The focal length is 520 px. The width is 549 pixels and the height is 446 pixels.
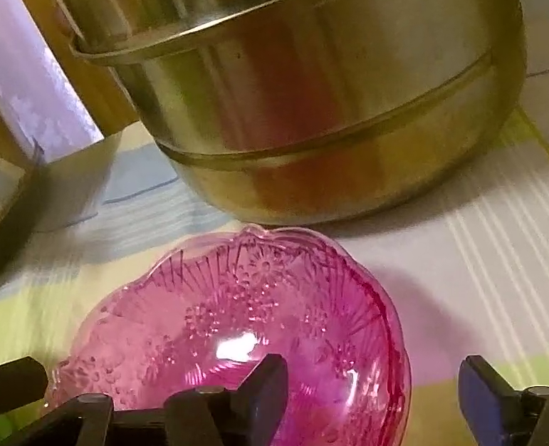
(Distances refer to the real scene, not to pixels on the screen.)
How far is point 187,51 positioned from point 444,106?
0.128m

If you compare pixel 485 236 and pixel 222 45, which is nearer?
pixel 222 45

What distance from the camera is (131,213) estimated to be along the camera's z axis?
428 millimetres

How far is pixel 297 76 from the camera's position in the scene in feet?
0.763

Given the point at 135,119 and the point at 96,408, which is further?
the point at 135,119

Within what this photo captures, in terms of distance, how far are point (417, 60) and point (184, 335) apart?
0.182 metres

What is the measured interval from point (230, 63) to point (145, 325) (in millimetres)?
143

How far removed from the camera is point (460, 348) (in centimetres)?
23.0

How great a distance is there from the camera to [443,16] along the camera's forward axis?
0.224 meters

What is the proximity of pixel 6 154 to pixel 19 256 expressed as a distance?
0.094 metres

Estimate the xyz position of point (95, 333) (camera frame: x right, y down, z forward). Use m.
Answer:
(-0.099, 0.058, 0.274)

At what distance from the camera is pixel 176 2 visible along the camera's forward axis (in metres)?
0.212

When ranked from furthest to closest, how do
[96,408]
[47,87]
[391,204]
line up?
[47,87] > [391,204] > [96,408]

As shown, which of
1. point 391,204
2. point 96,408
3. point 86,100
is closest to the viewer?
point 96,408

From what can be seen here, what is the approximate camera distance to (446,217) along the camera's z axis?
0.288 meters

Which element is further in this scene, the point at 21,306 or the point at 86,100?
the point at 86,100

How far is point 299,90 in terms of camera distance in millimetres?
237

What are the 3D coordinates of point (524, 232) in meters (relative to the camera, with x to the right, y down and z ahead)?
(0.131, 0.005, 0.259)

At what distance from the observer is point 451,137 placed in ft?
0.878

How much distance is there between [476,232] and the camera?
273 mm

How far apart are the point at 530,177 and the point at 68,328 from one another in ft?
1.066

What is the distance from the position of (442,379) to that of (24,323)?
0.322 meters

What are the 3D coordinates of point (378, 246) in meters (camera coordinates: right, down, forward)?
(0.058, 0.013, 0.294)
